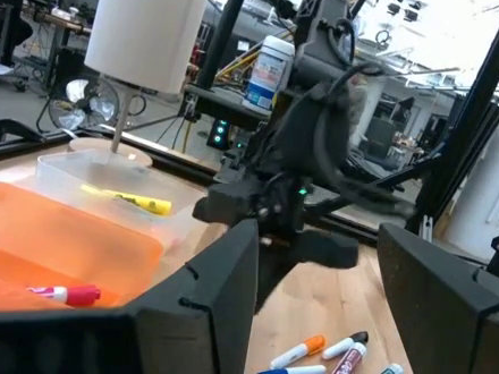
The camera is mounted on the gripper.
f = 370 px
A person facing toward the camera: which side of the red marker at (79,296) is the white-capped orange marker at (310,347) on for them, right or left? left
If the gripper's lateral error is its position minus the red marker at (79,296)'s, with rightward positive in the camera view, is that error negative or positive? positive
